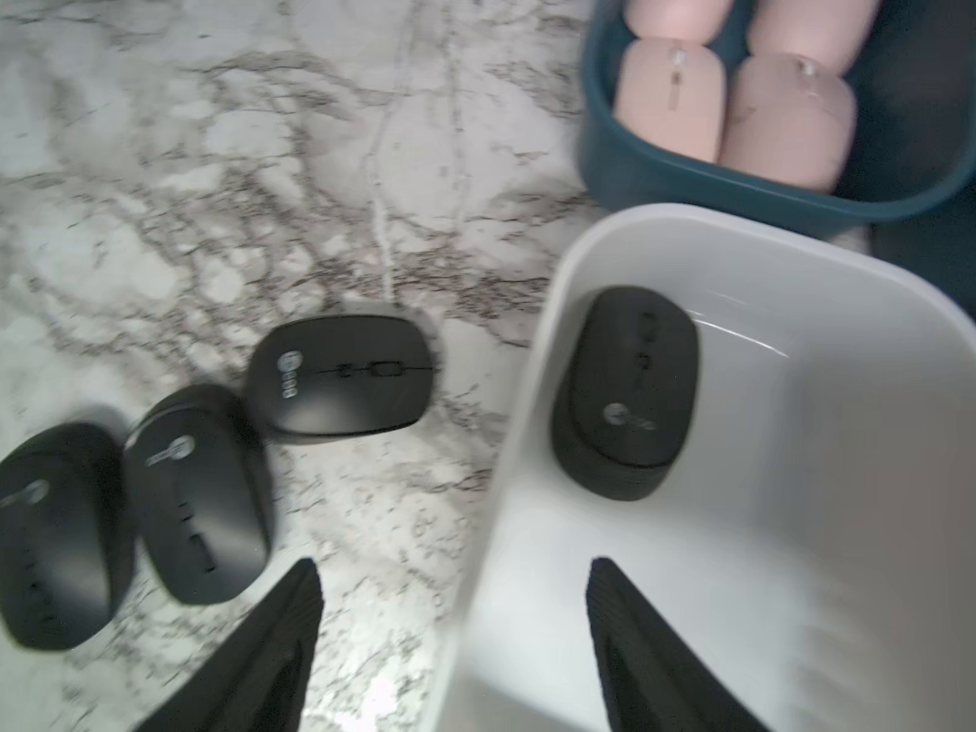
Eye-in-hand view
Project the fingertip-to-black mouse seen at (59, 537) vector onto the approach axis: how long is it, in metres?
approx. 0.070 m
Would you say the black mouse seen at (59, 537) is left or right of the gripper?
left
